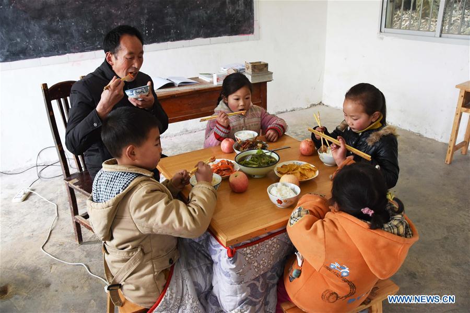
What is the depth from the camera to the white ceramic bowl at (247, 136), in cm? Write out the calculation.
Edges: (234, 137), (257, 133)
Physical span across the view ≈ 13.5 cm
Apparent span = √((257 - 234)² + (137 - 133)²) = 23 px
Focal length ≈ 350 px
Distance from the camera = focal length × physical span / apparent span = 350 × 13.5 / 23 = 205.4 cm
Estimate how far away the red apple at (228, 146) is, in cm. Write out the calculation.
Edges: (227, 138), (227, 153)
Physical span across the view ≈ 8.3 cm
Apparent span = 153 - 138 = 15 px
Distance from the camera = focal length × physical span / apparent span = 350 × 8.3 / 15 = 193.7 cm
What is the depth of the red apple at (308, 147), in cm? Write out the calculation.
Edges: (307, 138), (307, 156)
Physical span across the view ≈ 9.0 cm
Apparent span = 156 - 138 = 18 px
Distance from the camera = focal length × physical span / apparent span = 350 × 9.0 / 18 = 175.0 cm
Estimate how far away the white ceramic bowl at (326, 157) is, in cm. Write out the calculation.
Edges: (325, 146), (332, 166)
Physical span across the view ≈ 9.9 cm
Apparent span = √((332 - 325)² + (166 - 146)²) = 21 px
Distance from the camera = focal length × physical span / apparent span = 350 × 9.9 / 21 = 165.0 cm
